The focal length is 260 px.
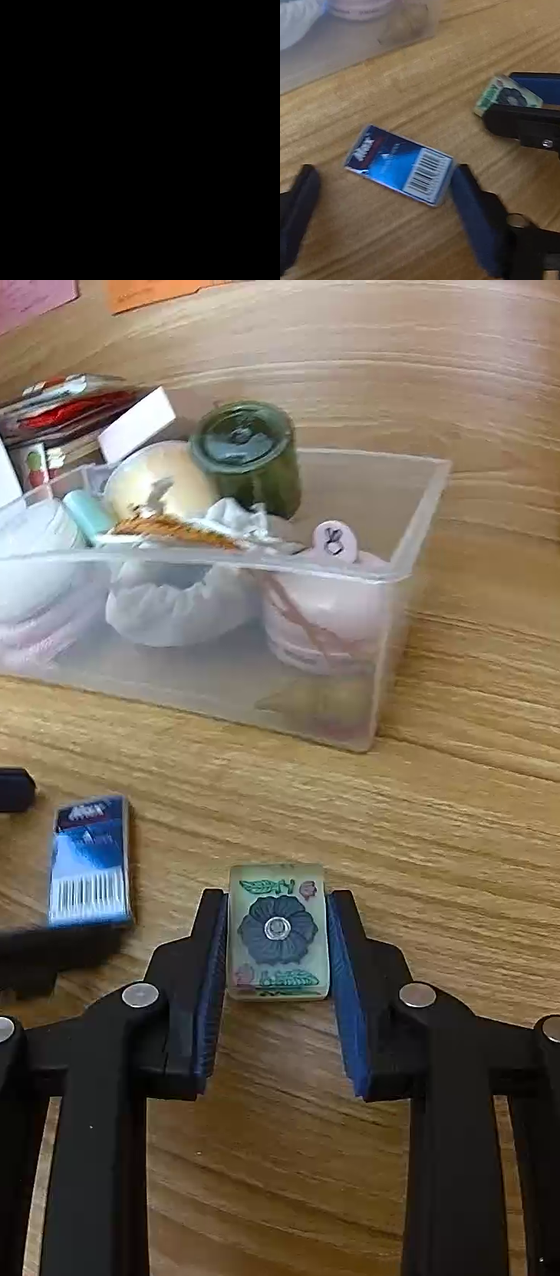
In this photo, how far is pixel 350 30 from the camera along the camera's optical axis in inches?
4.96

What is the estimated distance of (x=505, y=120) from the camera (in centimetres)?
12.7

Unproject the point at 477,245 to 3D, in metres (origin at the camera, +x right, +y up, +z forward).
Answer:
(0.022, -0.038, 0.087)

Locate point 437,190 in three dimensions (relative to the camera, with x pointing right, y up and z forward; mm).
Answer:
(9, -24, 123)

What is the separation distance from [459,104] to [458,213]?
0.067 metres

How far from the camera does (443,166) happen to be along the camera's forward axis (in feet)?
0.421

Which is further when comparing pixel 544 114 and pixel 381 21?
pixel 381 21

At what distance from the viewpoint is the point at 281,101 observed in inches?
5.40

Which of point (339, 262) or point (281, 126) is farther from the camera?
point (281, 126)

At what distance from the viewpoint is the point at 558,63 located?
0.180 m

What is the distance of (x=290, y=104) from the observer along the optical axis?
0.137 m

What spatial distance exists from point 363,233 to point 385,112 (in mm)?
67

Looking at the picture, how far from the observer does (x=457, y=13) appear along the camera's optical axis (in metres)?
0.190

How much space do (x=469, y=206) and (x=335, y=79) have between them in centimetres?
10.7

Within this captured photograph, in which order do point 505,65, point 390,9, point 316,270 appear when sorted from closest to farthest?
point 316,270
point 390,9
point 505,65

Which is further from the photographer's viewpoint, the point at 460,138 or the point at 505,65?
the point at 505,65

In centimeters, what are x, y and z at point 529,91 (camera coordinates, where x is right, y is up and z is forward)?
(6.5, 2.7, 14.1)

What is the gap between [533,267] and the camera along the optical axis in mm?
61

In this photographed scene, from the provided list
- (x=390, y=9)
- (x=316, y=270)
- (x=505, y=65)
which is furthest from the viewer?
(x=505, y=65)

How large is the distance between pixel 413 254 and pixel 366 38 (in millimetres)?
118

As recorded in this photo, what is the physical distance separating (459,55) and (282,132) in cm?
12.4

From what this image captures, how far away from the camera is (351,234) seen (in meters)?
0.113

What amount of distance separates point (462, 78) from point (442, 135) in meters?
0.043
